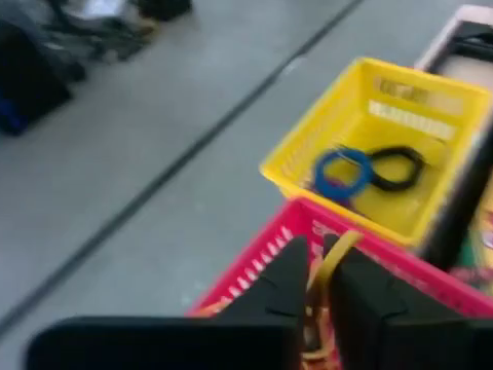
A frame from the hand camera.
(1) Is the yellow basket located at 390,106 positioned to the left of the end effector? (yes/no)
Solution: no
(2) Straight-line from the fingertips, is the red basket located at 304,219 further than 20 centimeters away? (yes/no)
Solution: no
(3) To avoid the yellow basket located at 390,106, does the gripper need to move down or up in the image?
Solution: down
